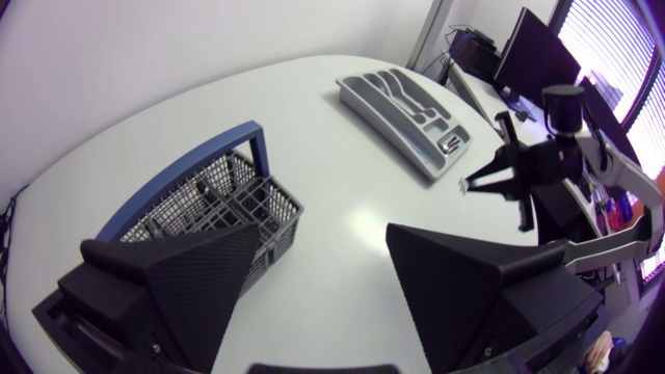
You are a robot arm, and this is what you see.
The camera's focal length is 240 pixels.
**How much farther from the camera is the spot at 435,117 than the spot at 427,202 in centimetres?**
13.1

**Can you tell if the spot at 211,148 is more than 30 cm away from the camera?**
no

**camera to the spot at 300,298 distance pls
Report lengths in centimetres.**
31.4

**How far away does the spot at 253,219 sit from the point where this was shot in centimetres?**
26.0

**i need the depth for the spot at 477,244
Report lengths in centimetres.**
5.8

**The spot at 357,38 is how far from the camera in centimetres?**
88.4

